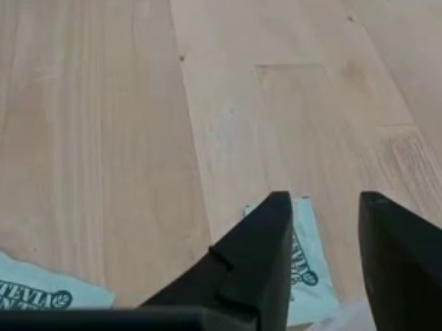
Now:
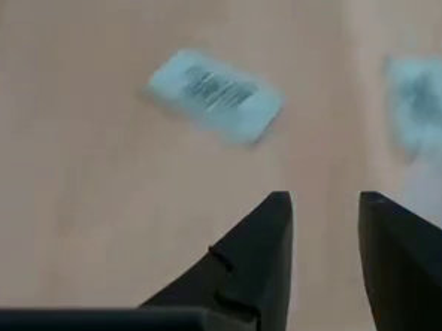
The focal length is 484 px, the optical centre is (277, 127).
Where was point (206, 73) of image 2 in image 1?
[16, 278]
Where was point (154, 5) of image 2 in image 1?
out of view
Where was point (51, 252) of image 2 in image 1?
out of view
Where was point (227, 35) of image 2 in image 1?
[47, 215]
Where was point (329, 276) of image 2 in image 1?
out of view
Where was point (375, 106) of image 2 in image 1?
hidden
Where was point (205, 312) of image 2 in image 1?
on the gripper
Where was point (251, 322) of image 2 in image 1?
on the gripper
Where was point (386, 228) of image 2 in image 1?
on the gripper
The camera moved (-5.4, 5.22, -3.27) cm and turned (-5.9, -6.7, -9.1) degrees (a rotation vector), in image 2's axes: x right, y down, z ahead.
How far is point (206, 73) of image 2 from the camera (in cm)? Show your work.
In image 1: (16, 278)
Lens distortion: small
Without the rotation = (16, 278) rotated by (5.9, 6.7, 9.1) degrees = (75, 183)
Parallax in x = 75 - 206 = -131 px
Pixels from centre = 75 - 277 = -202 px
Depth = (focal length * move right - pixels from centre * move ahead) / parallax = (484 * (-5.4) - (-202) * (-3.27)) / (-131) = (-2613.6 - 660.54) / (-131) = -3274.14 / (-131) = 25.0 cm
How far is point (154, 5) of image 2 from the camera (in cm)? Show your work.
In image 1: out of view, so can't triangulate
Depth: about 26.4 cm
